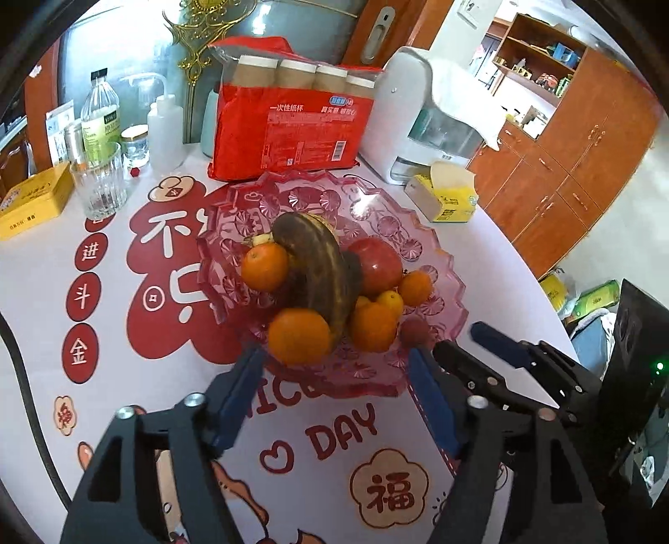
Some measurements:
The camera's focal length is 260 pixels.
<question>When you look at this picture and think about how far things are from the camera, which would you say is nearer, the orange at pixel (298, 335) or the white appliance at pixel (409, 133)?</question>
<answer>The orange.</answer>
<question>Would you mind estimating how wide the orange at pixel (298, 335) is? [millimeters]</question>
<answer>40 mm.</answer>
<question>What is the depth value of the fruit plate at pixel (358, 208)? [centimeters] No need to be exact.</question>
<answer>33 cm.</answer>
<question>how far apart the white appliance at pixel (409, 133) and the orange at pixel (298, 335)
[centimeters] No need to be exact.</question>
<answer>42 cm.</answer>
